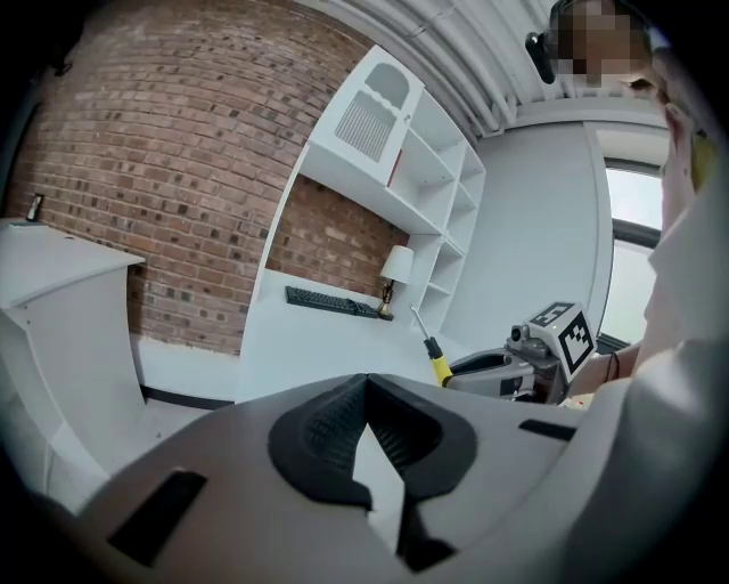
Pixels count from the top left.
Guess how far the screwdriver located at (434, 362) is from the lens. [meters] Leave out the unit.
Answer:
0.181
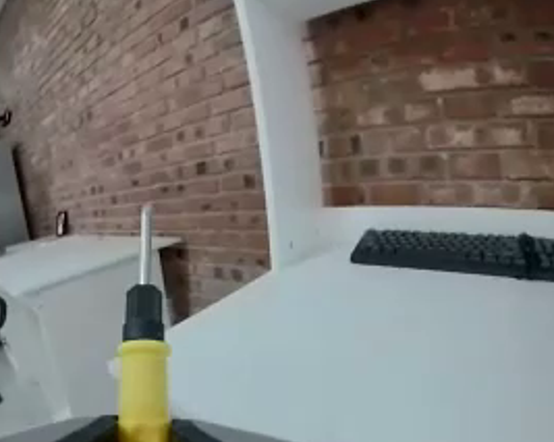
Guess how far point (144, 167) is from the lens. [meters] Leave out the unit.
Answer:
1.128
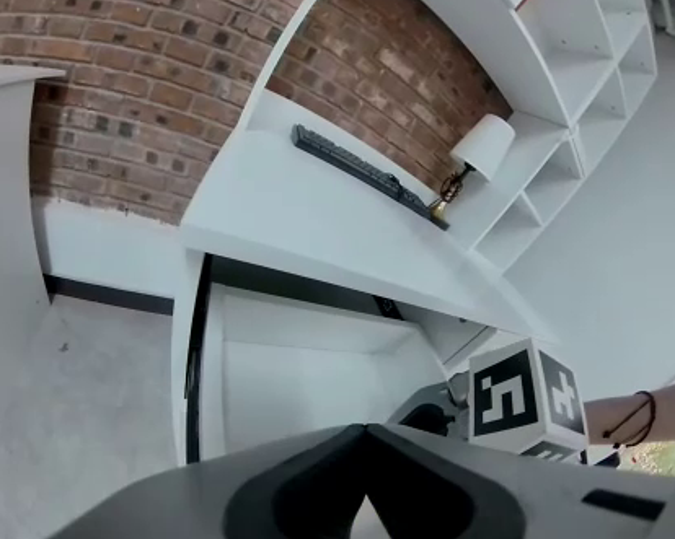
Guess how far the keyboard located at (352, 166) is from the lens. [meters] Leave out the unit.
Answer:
0.573
